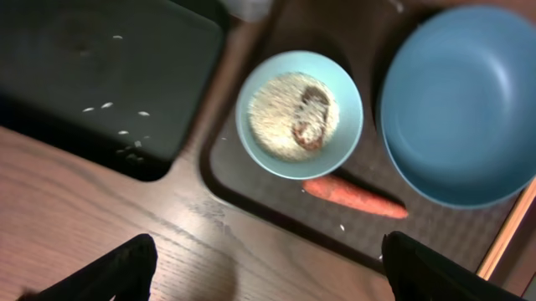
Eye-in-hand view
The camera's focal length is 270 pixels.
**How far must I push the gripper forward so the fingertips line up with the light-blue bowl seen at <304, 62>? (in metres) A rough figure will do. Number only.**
0.21

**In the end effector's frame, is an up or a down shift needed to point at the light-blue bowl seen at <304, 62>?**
up

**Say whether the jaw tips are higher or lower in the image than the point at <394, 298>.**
Higher

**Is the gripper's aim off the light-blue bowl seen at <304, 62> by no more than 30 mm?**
No

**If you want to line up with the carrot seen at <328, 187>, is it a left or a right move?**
right

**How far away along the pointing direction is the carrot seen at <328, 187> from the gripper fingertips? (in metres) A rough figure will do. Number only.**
0.17

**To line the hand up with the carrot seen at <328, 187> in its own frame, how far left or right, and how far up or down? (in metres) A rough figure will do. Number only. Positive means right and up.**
(0.06, -0.09)

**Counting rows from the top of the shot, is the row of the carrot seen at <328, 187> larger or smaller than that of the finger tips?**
Smaller

